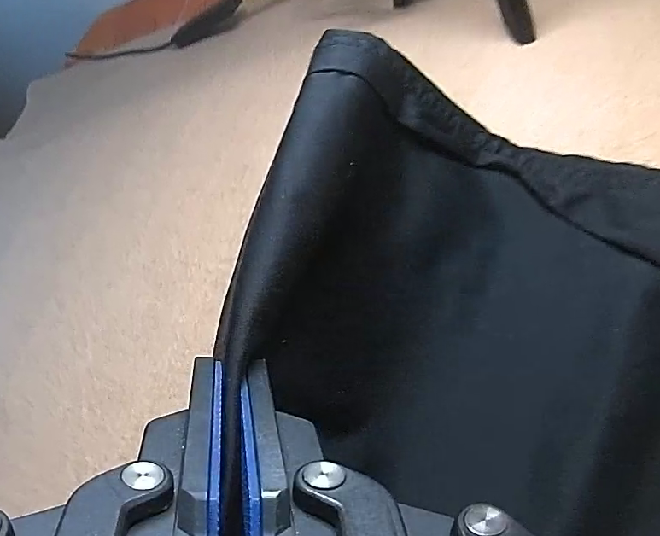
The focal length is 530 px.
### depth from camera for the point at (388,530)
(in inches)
Maybe 2.8 inches.

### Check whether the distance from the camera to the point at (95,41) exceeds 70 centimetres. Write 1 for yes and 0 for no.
0

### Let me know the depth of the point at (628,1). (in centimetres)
I'd estimate 21.7 centimetres.

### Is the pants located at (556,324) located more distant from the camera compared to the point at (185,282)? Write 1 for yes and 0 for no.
0

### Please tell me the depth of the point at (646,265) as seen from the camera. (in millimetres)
Roughly 163 millimetres.

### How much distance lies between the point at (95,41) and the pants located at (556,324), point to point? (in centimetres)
Looks like 50.0 centimetres.

